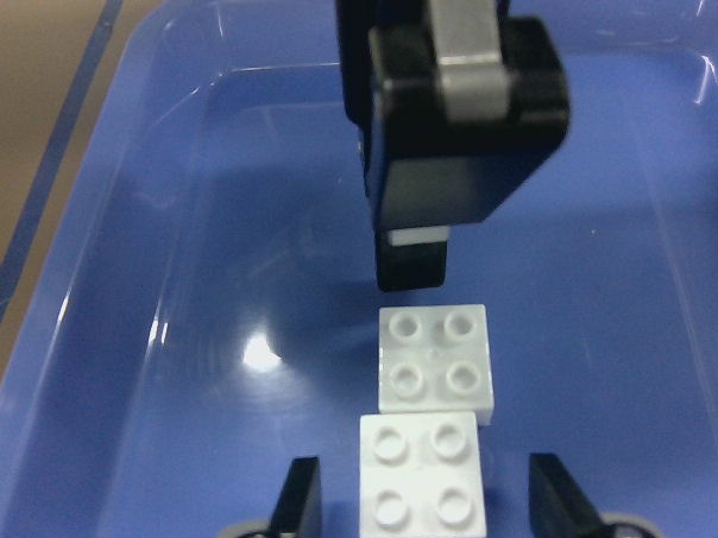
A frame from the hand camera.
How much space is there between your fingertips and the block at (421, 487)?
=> 1.6 centimeters
